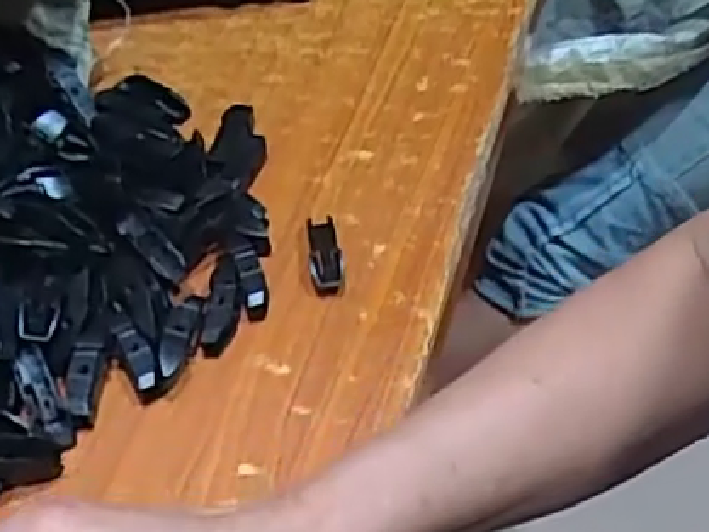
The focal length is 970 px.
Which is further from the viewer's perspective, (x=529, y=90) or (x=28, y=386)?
(x=529, y=90)

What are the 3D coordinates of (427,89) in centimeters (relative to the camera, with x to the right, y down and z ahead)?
(4.6, -11.0, 60.7)

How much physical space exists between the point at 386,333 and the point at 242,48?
266mm

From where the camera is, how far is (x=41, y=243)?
0.50m

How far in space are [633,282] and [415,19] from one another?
33.5cm

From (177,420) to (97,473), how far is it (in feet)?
0.14

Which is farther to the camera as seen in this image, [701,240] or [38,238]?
[38,238]

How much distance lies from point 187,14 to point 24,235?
0.24 meters

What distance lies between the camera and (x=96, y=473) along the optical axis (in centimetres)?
44.6

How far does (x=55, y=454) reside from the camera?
446mm

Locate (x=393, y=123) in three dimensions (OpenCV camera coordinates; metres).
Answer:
(0.024, -0.086, 0.591)

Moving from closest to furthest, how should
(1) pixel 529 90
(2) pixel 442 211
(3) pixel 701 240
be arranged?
(3) pixel 701 240
(2) pixel 442 211
(1) pixel 529 90

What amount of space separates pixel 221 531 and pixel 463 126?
1.138 ft

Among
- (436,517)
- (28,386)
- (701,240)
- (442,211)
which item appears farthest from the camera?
(442,211)

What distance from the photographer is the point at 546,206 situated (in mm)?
904

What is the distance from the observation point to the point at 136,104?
1.992 ft

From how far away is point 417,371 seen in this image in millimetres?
465

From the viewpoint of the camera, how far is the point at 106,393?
47.8 centimetres

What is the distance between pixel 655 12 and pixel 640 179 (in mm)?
226

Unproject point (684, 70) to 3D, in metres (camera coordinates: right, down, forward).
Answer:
(0.273, -0.162, 0.788)

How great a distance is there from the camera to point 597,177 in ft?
2.83

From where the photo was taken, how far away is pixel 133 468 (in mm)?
447
